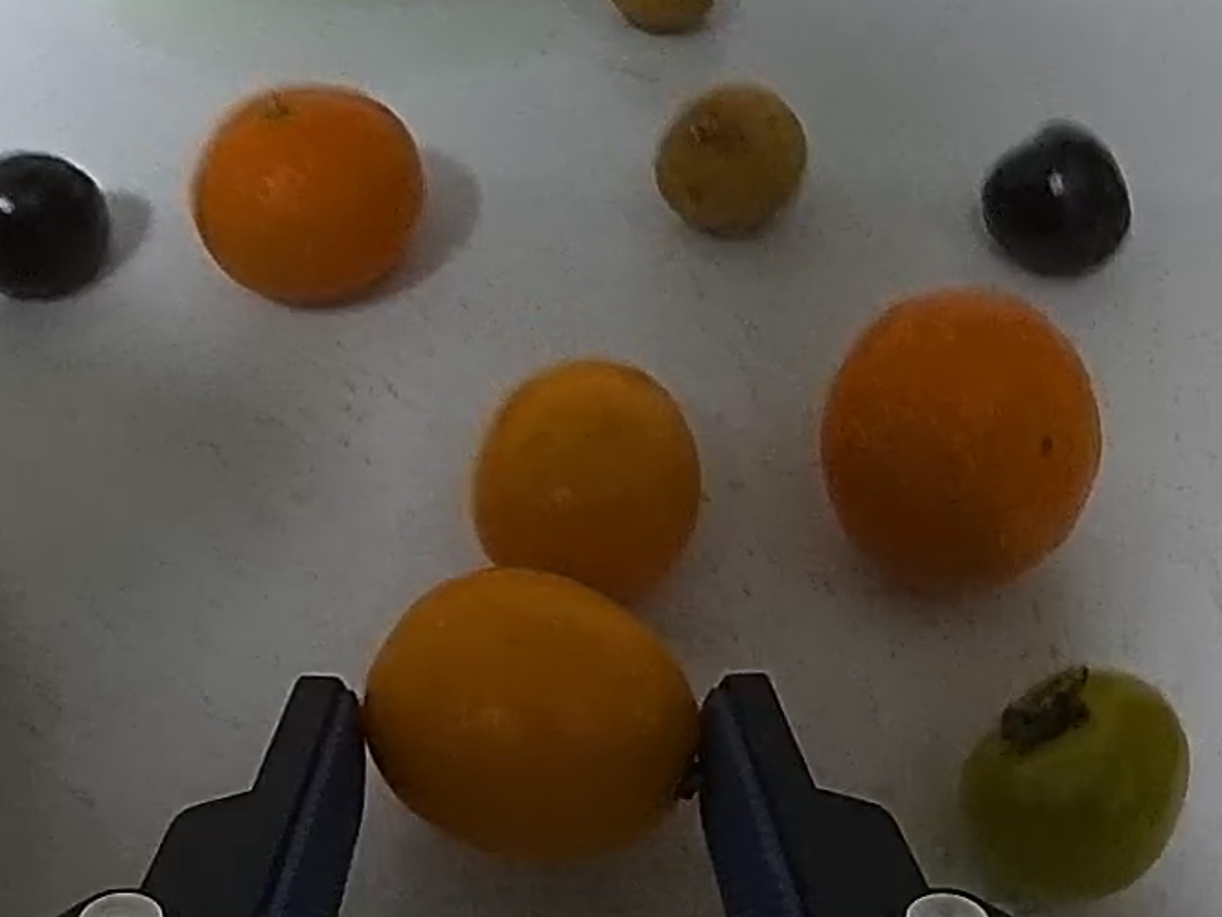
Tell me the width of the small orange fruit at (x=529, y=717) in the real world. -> 0.034 m
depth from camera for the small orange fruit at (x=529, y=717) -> 0.107 m
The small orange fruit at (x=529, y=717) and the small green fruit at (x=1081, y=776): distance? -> 0.065 m
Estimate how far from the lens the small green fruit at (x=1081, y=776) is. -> 0.114 m
